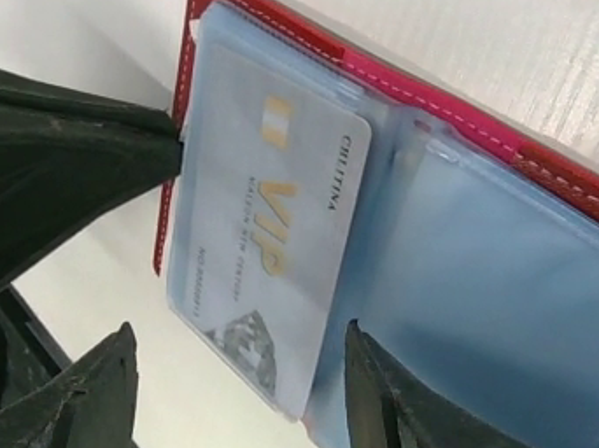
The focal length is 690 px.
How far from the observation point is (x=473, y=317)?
13.7 cm

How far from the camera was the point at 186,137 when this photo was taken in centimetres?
19.0

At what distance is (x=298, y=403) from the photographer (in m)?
0.181

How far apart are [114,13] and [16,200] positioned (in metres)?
0.072

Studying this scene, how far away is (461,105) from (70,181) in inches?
4.13

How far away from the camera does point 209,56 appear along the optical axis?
0.175 m

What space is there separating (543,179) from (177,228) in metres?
0.113

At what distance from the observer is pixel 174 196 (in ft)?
0.711

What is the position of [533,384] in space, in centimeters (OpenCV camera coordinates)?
(4.4, 3.1, 13.1)

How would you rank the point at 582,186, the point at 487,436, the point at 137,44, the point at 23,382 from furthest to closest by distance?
1. the point at 23,382
2. the point at 137,44
3. the point at 582,186
4. the point at 487,436

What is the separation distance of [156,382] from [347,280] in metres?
0.131

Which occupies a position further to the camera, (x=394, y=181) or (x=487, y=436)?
(x=394, y=181)

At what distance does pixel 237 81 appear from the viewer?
0.168m

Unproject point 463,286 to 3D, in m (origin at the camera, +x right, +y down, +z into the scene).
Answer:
(0.032, 0.012, 0.138)

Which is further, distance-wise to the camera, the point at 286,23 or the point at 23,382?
the point at 23,382

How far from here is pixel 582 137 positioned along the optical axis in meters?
0.122

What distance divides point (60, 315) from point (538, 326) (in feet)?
0.796

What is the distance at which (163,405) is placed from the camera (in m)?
0.261

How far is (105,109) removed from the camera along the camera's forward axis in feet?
0.602

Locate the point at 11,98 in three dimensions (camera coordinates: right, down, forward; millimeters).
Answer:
(-73, -32, 172)

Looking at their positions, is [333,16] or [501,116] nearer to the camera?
[501,116]

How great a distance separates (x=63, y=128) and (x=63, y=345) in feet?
0.577

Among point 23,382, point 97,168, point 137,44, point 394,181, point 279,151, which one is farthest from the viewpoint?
point 23,382
